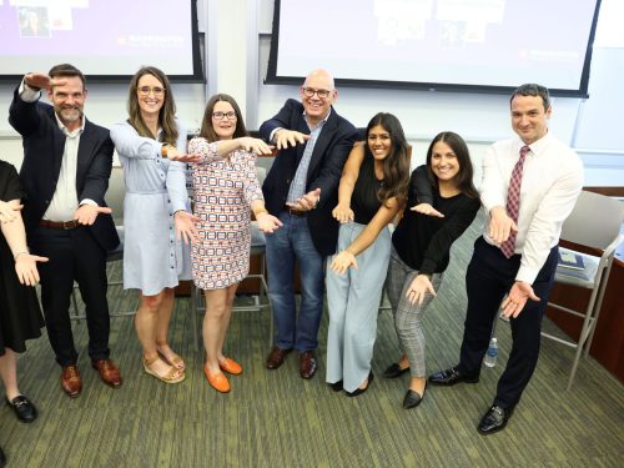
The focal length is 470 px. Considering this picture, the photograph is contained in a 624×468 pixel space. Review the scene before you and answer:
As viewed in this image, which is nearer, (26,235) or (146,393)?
(26,235)

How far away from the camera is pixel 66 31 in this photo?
428 cm

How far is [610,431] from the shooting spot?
8.06 ft

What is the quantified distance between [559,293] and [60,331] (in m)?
3.21

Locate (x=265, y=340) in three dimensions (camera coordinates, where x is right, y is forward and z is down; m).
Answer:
(-0.31, 3.06, 0.70)

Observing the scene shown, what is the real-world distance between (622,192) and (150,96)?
648cm

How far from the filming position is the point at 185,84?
4740mm

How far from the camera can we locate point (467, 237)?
204 inches

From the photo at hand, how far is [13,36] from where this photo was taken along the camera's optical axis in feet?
13.7

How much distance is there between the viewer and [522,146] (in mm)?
2138

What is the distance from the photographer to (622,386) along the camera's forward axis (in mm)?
2820

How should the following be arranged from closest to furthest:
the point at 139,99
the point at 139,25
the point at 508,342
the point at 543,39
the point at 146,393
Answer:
the point at 139,99
the point at 146,393
the point at 508,342
the point at 139,25
the point at 543,39

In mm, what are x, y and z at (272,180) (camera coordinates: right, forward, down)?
(-204, 2412, -277)

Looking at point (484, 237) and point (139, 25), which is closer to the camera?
point (484, 237)

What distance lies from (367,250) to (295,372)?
93 centimetres

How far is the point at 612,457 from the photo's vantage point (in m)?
2.29

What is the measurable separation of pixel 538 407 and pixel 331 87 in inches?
79.7

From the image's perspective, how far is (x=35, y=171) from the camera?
2038 mm

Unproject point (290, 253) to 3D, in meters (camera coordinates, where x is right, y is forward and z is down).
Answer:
(-0.12, 2.50, 0.11)

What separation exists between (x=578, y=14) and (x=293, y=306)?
482 centimetres

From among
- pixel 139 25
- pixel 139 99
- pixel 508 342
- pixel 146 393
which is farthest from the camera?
pixel 139 25

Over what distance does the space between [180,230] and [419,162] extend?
4.18 metres

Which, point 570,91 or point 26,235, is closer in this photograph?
point 26,235
